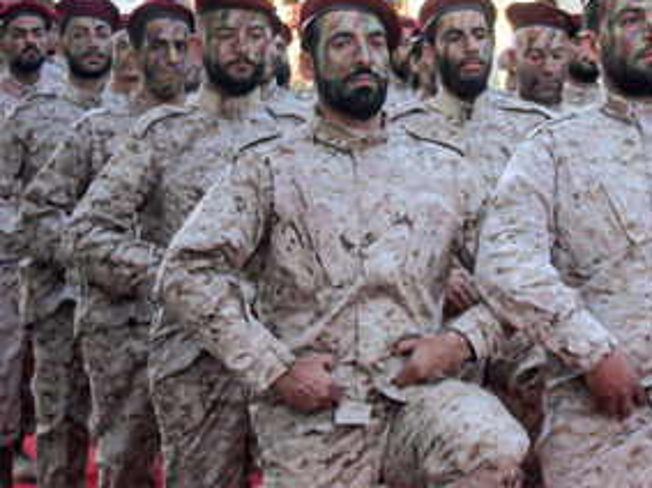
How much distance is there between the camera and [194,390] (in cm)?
587

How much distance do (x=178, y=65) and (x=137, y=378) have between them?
1.21 m

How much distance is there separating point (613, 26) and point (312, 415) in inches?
56.2

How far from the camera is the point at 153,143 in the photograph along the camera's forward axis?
6.28 metres

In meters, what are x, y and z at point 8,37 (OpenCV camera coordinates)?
(-1.59, -1.03, 9.26)

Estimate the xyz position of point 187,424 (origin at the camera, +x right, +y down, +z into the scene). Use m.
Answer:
(-0.44, 0.58, 5.87)

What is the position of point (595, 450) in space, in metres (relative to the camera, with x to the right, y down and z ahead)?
(0.74, 0.57, 4.94)

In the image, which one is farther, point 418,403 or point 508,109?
point 508,109

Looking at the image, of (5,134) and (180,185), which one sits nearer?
(180,185)

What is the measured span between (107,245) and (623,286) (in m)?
1.98

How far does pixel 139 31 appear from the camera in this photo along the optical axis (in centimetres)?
698

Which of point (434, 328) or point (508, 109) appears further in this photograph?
point (508, 109)

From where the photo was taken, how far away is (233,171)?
5.23 meters

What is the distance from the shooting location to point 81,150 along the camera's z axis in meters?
6.98

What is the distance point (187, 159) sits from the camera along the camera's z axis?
6.26 meters

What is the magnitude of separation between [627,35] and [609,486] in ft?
4.31

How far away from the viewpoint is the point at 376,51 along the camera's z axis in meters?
5.27

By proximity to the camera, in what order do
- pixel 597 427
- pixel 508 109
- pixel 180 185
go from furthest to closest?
pixel 508 109
pixel 180 185
pixel 597 427

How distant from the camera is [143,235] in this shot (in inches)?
254

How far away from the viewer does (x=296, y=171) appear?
520cm

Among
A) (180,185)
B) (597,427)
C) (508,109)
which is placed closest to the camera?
(597,427)

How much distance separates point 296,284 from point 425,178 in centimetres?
49

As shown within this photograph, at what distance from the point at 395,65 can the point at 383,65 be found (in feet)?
17.3
